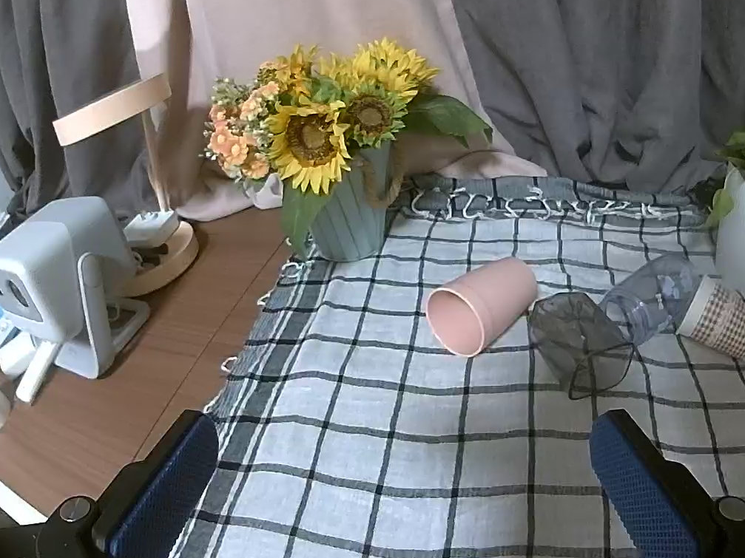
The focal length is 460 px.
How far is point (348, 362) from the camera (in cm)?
45.1
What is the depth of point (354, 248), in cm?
58.9
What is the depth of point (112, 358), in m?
0.464
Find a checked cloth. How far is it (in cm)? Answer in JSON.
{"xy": [402, 511], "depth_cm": 32.1}
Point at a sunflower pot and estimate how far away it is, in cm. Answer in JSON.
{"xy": [348, 228], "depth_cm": 56.3}
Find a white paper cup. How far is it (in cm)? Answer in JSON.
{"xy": [718, 318], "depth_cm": 37.6}
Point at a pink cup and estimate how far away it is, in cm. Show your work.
Location: (472, 311)
Edge pixels: (433, 332), (536, 281)
Apparent size = √((536 - 433)² + (332 - 281)²) = 115 px
True size ≈ 12.0 cm
Distance from the camera = focal length · true size / apparent size = 460 · 12.0 / 115 = 48.0 cm
